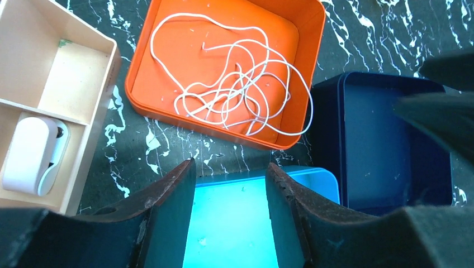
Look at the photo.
right of the claw: the orange tray at [290, 19]?
A. Yes
B. No

A. Yes

Does the dark blue tray at [389, 164] appear on the right-hand side relative to the gripper?
A. No
B. Yes

B. Yes

How much further along its pointing direction must the tool tip go to reach the level of the orange tray at [290, 19]?
A. 24.8cm
B. 48.6cm

A. 24.8cm

